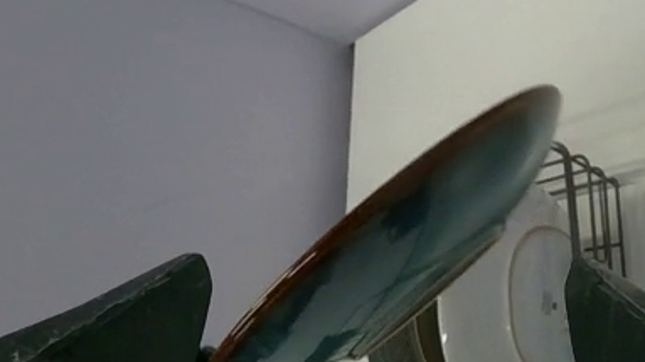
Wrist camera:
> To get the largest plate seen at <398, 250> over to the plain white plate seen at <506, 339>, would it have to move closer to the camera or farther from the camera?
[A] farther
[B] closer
[A]
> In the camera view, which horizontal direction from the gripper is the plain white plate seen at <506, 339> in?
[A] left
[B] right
[B]
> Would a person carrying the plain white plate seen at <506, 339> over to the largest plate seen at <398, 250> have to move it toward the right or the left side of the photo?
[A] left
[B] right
[A]
